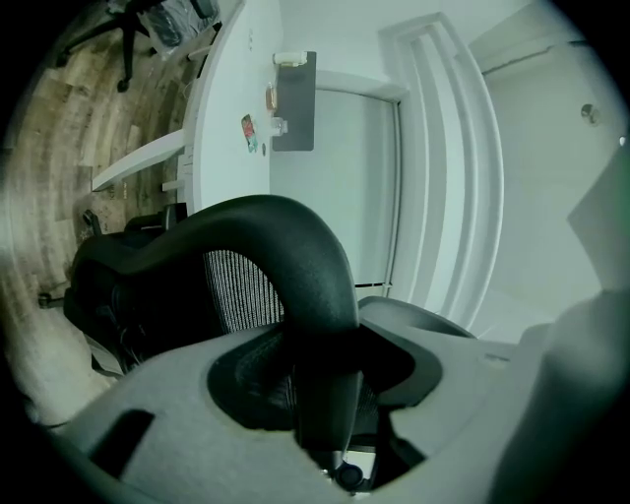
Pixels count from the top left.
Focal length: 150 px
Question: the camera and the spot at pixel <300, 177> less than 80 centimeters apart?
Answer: No

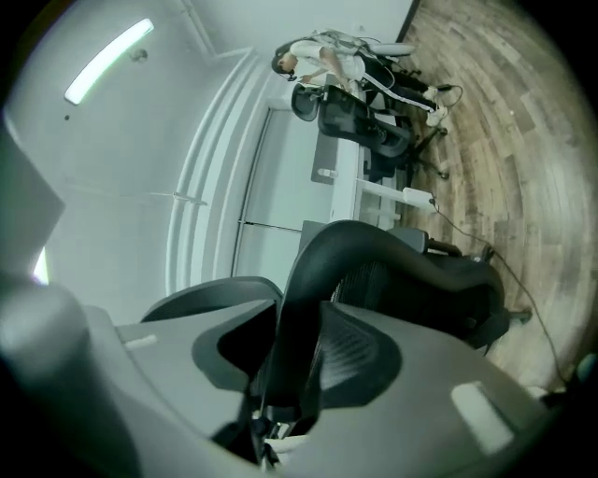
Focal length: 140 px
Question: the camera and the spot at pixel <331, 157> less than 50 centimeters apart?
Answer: No

